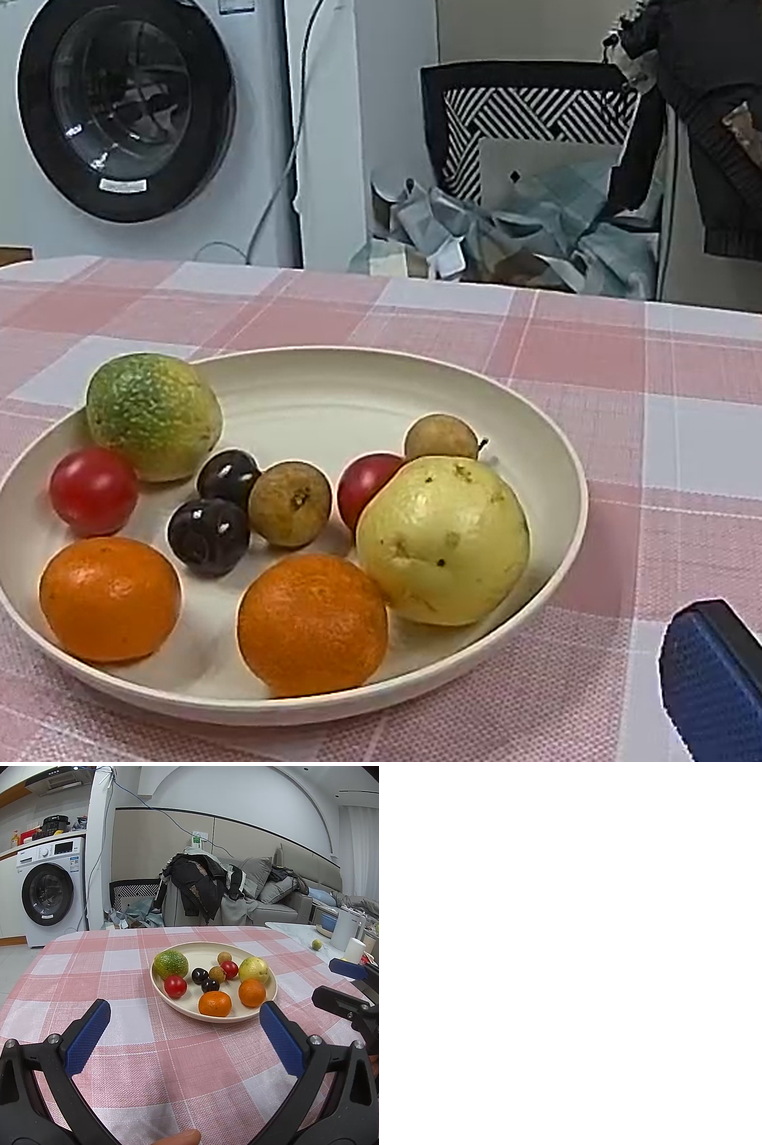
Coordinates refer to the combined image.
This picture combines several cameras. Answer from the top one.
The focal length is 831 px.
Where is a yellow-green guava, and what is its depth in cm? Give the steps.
Pixel: (441, 542)
Edge pixels: (381, 586), (514, 491)
Size in pixels = sqrt((514 - 381)^2 + (586 - 491)^2) = 163 px
Real size: about 4.2 cm
Distance from the camera = focal length * real size / size in pixels = 831 * 4.2 / 163 = 21.4 cm
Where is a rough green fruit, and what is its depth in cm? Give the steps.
Pixel: (150, 416)
Edge pixels: (119, 454), (191, 365)
Size in pixels = sqrt((191 - 119)^2 + (454 - 365)^2) = 114 px
Real size: about 4.1 cm
Distance from the camera = focal length * real size / size in pixels = 831 * 4.1 / 114 = 29.9 cm
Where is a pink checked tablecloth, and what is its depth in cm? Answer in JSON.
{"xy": [757, 460], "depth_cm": 29.2}
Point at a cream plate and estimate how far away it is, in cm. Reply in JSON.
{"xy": [283, 379], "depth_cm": 34.2}
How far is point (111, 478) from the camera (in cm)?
26.9
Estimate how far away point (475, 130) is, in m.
1.716
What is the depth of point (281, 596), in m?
0.199
